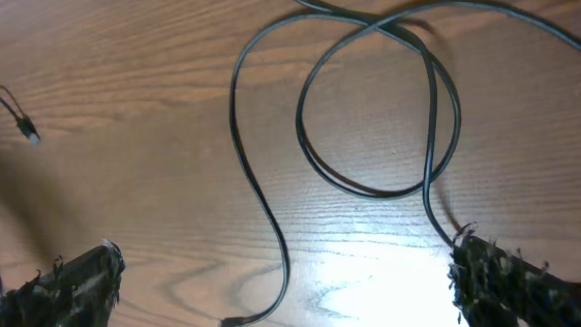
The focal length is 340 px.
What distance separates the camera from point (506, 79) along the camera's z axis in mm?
252

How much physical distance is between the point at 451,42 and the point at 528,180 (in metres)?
0.120

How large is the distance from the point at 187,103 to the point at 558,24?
323mm

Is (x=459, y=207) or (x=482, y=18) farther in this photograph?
(x=459, y=207)

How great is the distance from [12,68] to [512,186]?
2.035 ft

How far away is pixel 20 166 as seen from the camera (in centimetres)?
48.8

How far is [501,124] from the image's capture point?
25.8cm

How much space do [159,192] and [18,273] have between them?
0.358m

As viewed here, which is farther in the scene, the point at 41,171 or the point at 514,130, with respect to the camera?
the point at 41,171

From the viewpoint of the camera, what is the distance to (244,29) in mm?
320

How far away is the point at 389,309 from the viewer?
0.316 m

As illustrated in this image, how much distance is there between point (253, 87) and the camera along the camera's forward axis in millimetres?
327

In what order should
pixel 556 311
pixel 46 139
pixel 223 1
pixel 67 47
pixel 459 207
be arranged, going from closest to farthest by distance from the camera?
1. pixel 556 311
2. pixel 459 207
3. pixel 223 1
4. pixel 67 47
5. pixel 46 139

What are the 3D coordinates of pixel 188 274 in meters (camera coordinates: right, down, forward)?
(-0.122, 0.132, 0.399)

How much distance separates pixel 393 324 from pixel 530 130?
0.202 meters

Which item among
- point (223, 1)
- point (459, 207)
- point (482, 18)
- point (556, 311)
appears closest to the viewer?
point (556, 311)

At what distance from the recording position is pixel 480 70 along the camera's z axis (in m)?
0.257

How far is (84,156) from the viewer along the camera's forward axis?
43.2cm

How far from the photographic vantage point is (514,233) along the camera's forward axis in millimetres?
268

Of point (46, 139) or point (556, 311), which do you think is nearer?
point (556, 311)

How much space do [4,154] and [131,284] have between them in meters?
0.296

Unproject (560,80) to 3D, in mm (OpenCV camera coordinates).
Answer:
(191, -59, 241)

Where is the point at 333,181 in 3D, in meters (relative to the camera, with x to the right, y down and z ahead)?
(0.038, 0.016, 0.306)
